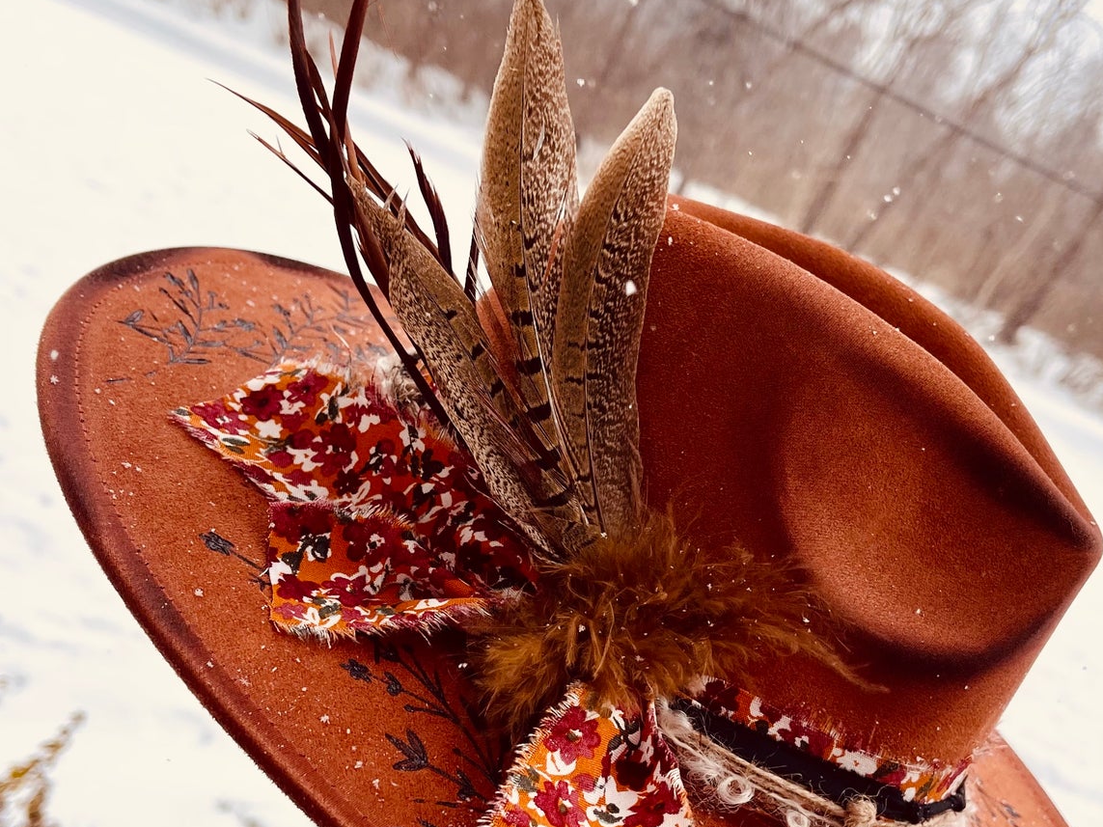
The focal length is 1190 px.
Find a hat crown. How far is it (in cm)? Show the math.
Position in the image: (858, 476)
Edges: (674, 200), (1007, 699)
Size in pixels = √((1007 - 674)² + (699 - 200)²) = 600 px
Physical size ≈ 16.0 cm
Distance from the camera = focal length · physical size / size in pixels = 1190 · 16.0 / 600 = 31.7 cm
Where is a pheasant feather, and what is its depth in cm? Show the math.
Position in the image: (610, 317)
Edges: (598, 528), (652, 95)
Size in pixels = √((652 - 598)² + (528 - 95)²) = 436 px
Physical size ≈ 11.2 cm
Distance from the camera = focal length · physical size / size in pixels = 1190 · 11.2 / 436 = 30.6 cm
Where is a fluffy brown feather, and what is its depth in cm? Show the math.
Position in the image: (641, 622)
Edges: (472, 652), (810, 599)
Size in pixels = √((810 - 472)² + (652 - 599)²) = 342 px
Physical size ≈ 8.8 cm
Distance from the camera = focal length · physical size / size in pixels = 1190 · 8.8 / 342 = 30.6 cm
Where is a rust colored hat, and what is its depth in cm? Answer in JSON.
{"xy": [635, 634], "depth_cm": 30.7}
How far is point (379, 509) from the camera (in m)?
0.35
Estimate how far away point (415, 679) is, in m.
0.32
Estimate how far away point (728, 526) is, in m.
0.32
